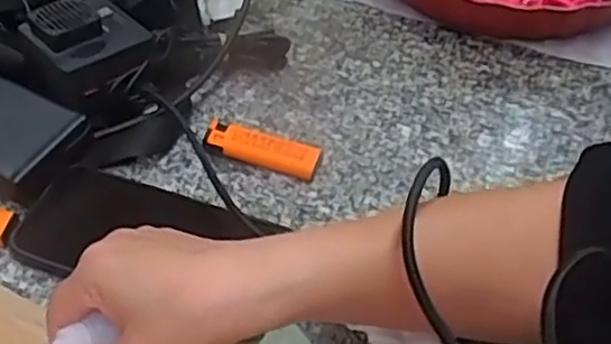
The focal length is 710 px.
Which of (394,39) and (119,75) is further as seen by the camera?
(394,39)

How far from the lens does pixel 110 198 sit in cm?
44.1

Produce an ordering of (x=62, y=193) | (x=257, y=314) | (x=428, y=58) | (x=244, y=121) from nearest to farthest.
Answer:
1. (x=257, y=314)
2. (x=62, y=193)
3. (x=244, y=121)
4. (x=428, y=58)

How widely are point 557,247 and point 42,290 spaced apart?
27.7cm

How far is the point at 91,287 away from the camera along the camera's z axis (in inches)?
12.45

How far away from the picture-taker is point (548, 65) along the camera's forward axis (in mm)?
587

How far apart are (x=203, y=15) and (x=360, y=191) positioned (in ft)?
0.709

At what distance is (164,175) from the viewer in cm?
47.5

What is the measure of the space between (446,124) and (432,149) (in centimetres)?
2.9

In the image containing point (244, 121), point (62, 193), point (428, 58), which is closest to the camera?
point (62, 193)

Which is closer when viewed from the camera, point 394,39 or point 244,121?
point 244,121

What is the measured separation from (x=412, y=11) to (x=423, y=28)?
0.019 m

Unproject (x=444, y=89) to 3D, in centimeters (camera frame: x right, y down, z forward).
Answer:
(10.4, -6.3, 55.8)

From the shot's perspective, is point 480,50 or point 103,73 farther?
point 480,50

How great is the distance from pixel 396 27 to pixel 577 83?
0.482 feet

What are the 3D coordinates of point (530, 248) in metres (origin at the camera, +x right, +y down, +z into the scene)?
(0.102, 0.035, 0.345)

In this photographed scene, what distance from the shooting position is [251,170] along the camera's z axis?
483 millimetres

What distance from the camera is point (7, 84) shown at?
0.480 meters

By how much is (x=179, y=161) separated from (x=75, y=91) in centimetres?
8.8

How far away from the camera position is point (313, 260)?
323 mm

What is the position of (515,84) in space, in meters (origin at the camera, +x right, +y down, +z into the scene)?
(0.158, -0.067, 0.568)

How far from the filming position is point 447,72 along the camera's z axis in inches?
22.63

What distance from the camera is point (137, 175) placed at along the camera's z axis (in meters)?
0.474
